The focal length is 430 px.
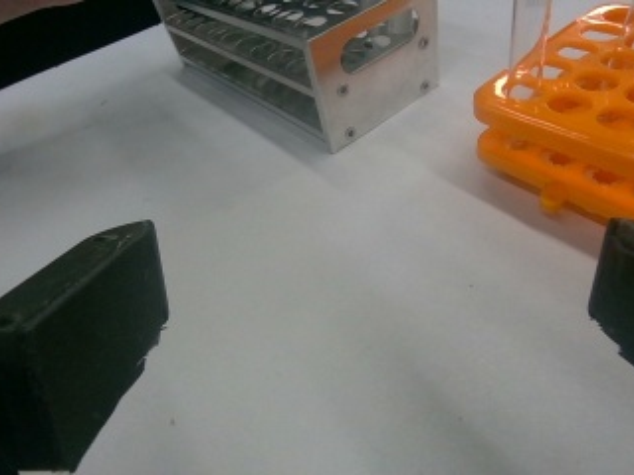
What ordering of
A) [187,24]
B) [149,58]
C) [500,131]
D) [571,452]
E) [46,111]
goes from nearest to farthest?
[571,452]
[500,131]
[187,24]
[46,111]
[149,58]

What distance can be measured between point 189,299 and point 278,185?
89mm

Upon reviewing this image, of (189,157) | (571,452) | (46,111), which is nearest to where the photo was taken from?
(571,452)

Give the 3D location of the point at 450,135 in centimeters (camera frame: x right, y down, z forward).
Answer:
(8.4, -6.4, 26.5)

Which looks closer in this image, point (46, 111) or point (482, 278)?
point (482, 278)

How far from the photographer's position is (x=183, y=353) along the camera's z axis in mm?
200

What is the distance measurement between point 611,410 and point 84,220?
0.300 metres

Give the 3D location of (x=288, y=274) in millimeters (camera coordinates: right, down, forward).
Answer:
(-14, 18, 218)

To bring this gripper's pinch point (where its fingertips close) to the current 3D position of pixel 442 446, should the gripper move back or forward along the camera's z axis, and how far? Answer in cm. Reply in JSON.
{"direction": "forward", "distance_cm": 3.5}

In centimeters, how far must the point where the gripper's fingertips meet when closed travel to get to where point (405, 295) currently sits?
8.7

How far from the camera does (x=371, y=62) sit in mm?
260

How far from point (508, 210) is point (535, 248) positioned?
0.089ft

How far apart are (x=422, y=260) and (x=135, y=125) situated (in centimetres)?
27.8

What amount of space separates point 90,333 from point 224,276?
159mm

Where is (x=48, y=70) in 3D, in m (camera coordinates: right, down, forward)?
(-0.299, -0.187, 0.499)

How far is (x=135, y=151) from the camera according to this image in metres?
0.337

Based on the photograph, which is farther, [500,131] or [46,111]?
[46,111]

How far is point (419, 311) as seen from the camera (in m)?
0.186

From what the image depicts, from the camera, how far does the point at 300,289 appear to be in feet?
0.685

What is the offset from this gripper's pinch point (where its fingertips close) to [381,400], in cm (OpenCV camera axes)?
(0.8, 5.6, 5.2)

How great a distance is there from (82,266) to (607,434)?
0.161 metres

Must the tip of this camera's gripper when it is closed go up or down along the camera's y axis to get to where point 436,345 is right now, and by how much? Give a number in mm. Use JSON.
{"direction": "down", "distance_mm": 38}

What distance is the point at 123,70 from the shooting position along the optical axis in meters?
0.455

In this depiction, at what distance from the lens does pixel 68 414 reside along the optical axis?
0.064 metres

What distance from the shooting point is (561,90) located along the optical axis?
189mm

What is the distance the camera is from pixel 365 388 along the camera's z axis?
168 mm

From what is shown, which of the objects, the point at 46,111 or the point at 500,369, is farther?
the point at 46,111
